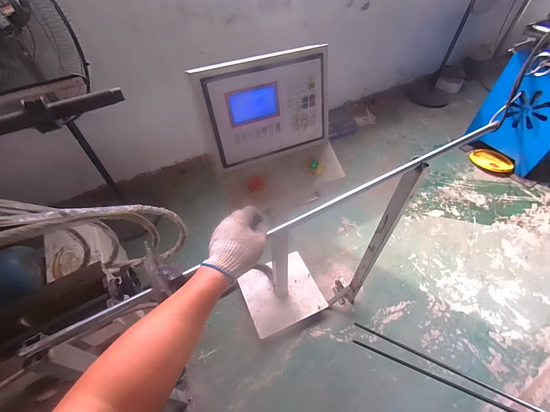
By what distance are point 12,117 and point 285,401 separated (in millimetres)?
1390

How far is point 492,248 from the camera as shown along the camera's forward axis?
5.652ft

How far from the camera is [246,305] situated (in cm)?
145.2

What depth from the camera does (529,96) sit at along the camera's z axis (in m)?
1.880

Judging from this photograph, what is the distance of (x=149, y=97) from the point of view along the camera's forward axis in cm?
172.8

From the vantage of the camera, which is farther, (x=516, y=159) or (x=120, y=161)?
(x=516, y=159)

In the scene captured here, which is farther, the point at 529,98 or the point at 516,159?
the point at 516,159

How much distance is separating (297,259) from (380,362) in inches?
25.46

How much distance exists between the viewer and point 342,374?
4.249 feet

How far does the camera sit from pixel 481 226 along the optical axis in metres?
1.828

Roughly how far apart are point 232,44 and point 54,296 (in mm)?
1675

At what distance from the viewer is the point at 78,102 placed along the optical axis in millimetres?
543

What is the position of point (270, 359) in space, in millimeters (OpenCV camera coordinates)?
(-20, 752, 1325)

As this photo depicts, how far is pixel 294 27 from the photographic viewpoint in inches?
77.06

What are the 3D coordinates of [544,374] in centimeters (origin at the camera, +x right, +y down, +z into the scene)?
(126.7, 79.4, 127.5)

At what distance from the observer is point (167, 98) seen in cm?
178.5

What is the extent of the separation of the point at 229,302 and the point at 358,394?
0.751 m

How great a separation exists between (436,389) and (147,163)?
2.100 m

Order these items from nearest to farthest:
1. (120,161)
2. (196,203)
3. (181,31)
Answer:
(181,31), (120,161), (196,203)

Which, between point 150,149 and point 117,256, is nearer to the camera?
point 117,256

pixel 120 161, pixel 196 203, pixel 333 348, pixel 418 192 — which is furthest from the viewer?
pixel 196 203

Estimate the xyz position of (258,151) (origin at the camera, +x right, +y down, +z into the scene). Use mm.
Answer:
(-46, -148, 735)

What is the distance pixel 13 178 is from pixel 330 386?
1.989 metres
